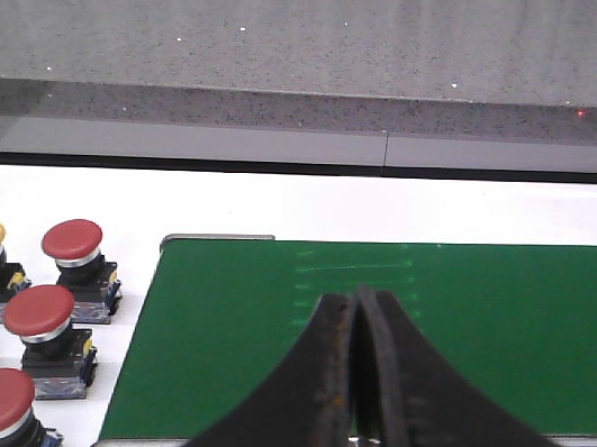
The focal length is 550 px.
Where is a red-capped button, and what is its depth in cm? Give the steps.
Position in the image: (12, 386)
Endpoints: (13, 368), (13, 425)
Size in the image = 425 - 368 = 57 px
Actual size ≈ 3.0 cm
Depth = focal length × actual size / size in the image = 550 × 3.0 / 57 = 28.9 cm
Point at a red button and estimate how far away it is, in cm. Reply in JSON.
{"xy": [71, 240], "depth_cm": 37.9}
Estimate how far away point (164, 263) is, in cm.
37.5
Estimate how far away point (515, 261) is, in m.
0.40
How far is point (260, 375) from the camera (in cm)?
31.1
